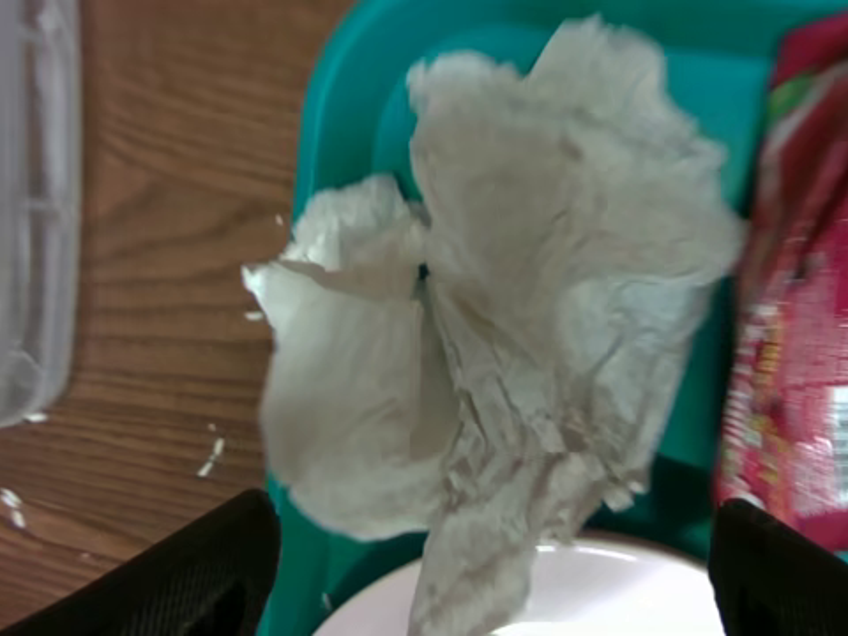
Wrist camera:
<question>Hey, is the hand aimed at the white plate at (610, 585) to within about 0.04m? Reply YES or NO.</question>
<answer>NO</answer>
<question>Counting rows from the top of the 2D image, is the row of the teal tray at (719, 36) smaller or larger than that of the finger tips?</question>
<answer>smaller</answer>
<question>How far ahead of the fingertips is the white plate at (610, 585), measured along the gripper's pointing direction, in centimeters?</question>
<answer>4.0cm</answer>
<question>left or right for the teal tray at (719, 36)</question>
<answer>right</answer>
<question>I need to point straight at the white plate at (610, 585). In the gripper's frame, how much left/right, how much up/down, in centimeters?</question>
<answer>right: 3.3cm / down: 6.5cm</answer>
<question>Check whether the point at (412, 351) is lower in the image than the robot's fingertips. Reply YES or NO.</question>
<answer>NO</answer>
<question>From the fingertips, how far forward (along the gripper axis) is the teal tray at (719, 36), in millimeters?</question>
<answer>86mm</answer>
